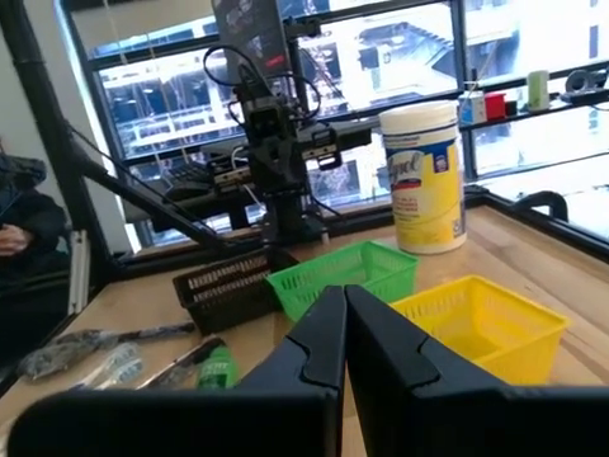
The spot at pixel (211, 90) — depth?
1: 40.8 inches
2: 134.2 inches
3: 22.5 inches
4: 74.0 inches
2
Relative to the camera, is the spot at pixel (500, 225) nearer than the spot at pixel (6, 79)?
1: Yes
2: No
1
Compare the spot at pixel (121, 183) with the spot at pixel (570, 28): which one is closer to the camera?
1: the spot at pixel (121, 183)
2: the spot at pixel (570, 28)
1
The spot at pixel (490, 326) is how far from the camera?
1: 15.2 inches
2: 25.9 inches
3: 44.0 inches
1
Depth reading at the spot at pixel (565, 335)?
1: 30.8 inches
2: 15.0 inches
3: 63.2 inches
2
